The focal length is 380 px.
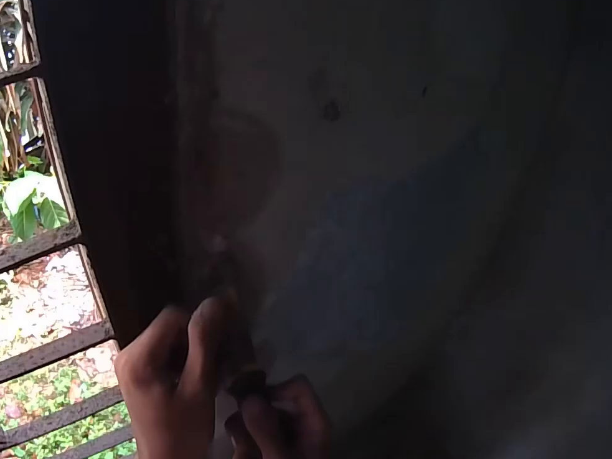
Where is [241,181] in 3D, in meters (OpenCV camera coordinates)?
(-0.038, -0.029, 0.225)

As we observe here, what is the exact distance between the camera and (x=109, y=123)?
0.666ft

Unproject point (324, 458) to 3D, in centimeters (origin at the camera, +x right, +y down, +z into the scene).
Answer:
(2.4, 17.6, 26.2)

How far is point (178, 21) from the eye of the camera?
0.170 meters

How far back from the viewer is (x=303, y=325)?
410 millimetres

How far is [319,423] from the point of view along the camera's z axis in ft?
0.881

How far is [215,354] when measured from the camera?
0.770 ft

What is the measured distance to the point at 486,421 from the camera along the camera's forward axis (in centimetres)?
141.5

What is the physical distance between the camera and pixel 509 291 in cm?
127.5

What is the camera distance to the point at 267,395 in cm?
26.5

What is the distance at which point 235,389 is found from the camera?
24.8 cm

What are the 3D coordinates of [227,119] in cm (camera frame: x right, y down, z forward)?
(-4.0, -5.9, 19.5)
